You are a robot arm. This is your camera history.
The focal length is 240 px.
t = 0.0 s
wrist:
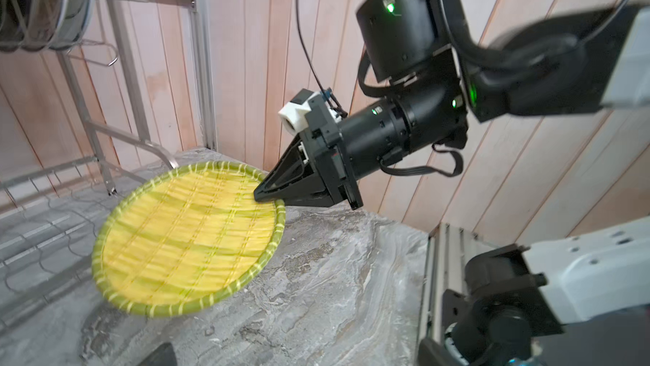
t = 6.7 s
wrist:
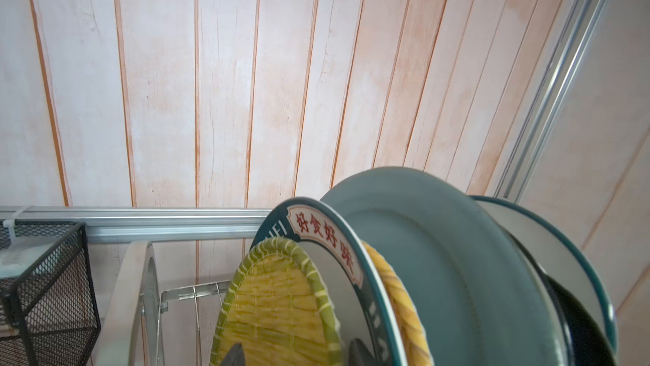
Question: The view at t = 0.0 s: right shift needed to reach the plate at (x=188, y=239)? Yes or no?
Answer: No.

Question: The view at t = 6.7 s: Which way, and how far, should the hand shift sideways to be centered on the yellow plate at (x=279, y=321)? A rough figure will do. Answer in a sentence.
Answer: Relative to the jaws, the side-to-side position of the yellow plate at (x=279, y=321) is 0.01 m left.

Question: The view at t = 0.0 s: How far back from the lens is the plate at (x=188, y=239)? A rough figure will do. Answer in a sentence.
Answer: The plate at (x=188, y=239) appears at a camera distance of 0.23 m.

